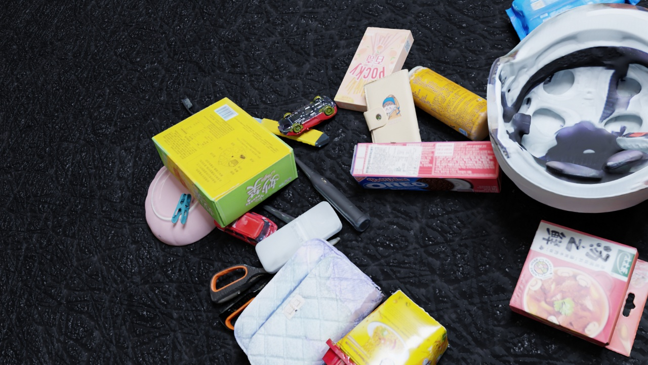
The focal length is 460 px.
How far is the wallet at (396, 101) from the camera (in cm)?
71.9
